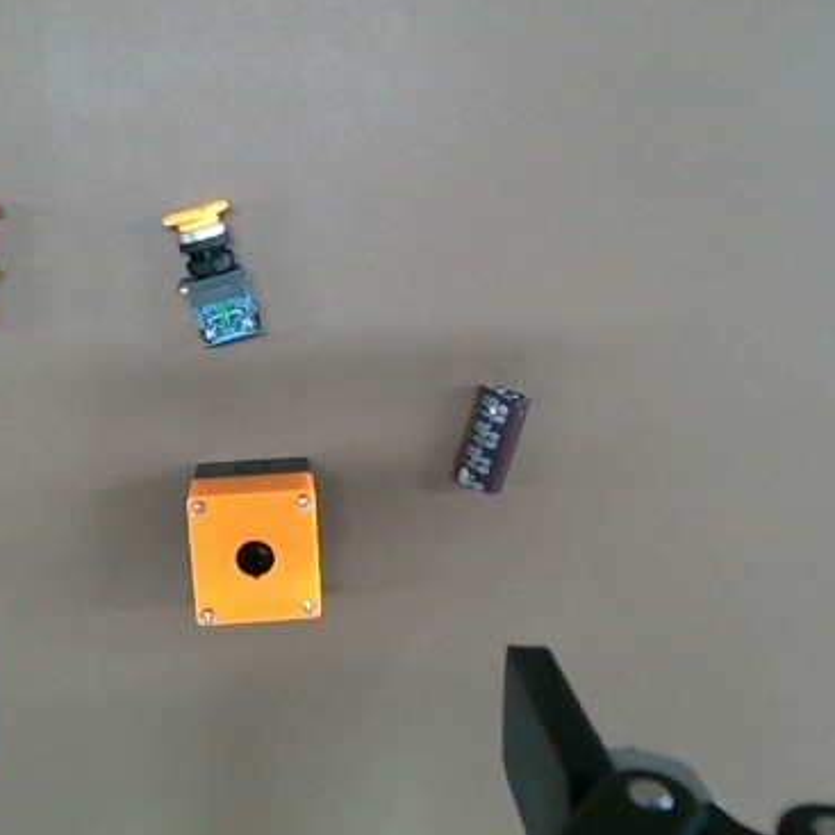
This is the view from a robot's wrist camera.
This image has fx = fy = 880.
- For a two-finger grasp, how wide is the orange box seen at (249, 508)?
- 72 mm
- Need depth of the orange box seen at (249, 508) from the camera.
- 495 mm
